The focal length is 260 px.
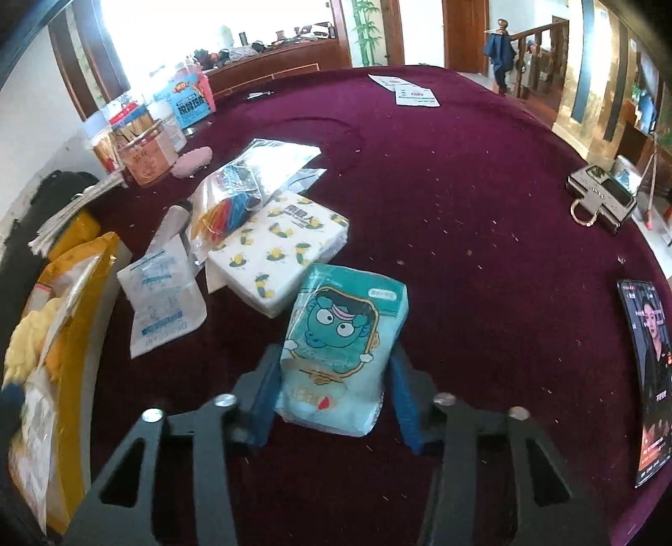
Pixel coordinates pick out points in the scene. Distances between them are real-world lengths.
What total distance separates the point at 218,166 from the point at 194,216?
13.6cm

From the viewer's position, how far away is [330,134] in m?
0.271

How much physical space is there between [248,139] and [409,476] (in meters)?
0.386

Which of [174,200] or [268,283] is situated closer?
[268,283]

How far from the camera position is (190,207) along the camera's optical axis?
0.204 metres

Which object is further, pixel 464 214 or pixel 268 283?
pixel 464 214

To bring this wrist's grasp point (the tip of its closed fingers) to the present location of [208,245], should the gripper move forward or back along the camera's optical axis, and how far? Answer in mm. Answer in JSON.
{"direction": "forward", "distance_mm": 25}

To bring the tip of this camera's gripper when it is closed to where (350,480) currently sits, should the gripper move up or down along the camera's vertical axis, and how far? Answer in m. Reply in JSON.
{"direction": "down", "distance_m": 0.053}

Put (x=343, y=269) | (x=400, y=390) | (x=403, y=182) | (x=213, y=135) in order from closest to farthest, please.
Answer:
(x=400, y=390) → (x=343, y=269) → (x=403, y=182) → (x=213, y=135)

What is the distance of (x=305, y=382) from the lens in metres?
0.101

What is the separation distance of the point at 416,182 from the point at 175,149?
39.2cm

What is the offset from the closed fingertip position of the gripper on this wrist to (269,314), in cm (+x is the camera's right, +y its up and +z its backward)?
(-3.5, 2.0, -0.2)

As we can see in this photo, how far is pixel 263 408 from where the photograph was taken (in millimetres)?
80

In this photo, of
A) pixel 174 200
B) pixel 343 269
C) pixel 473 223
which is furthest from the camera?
pixel 174 200

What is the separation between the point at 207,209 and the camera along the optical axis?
0.490 ft

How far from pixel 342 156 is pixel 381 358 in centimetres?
20.5

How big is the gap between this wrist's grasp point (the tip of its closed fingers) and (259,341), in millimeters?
43

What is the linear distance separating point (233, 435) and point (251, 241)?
10.6cm

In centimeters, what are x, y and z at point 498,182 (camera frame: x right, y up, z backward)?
(14.8, 9.0, -18.6)

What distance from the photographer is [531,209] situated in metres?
0.163

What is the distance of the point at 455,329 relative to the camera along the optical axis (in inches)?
4.88

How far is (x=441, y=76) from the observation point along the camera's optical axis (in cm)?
41.0

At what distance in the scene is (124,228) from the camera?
24.3cm

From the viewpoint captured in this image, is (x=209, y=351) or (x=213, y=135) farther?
(x=213, y=135)

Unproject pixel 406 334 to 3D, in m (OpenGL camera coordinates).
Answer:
(0.037, -0.027, -0.127)

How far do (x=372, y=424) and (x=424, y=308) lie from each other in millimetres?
67

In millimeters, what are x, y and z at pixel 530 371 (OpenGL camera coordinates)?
(104, -48, -102)
